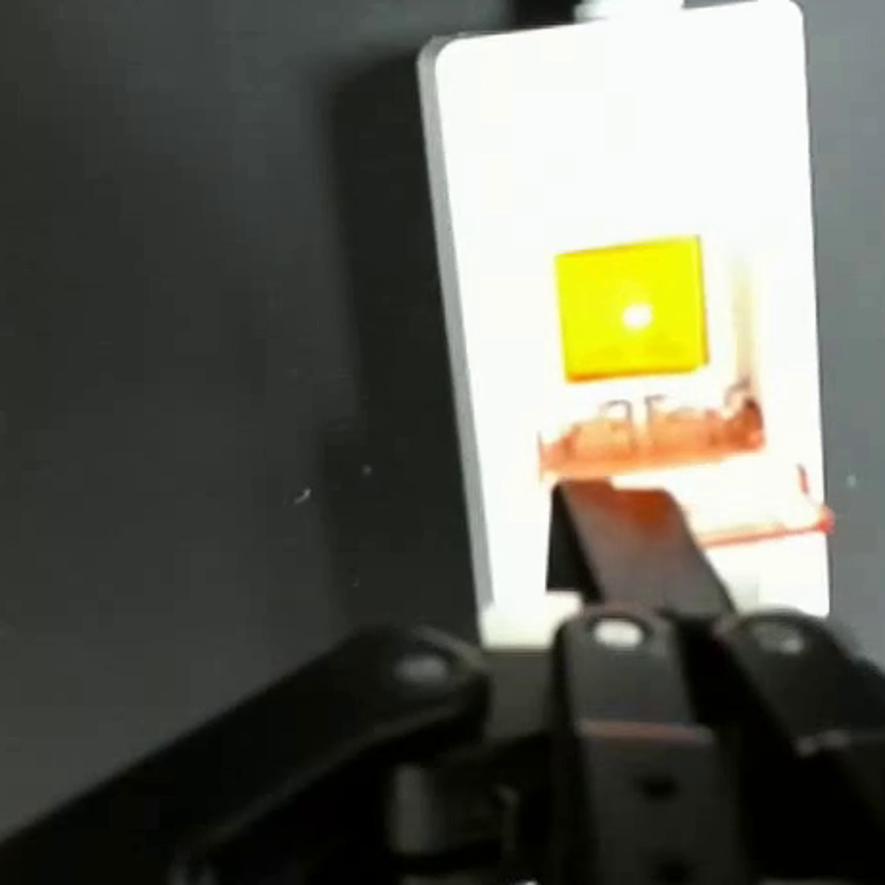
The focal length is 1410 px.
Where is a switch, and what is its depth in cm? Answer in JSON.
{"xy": [632, 319], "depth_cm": 19.7}
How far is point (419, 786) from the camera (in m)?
0.117
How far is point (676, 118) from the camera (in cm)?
19.0
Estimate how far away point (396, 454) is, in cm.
23.7
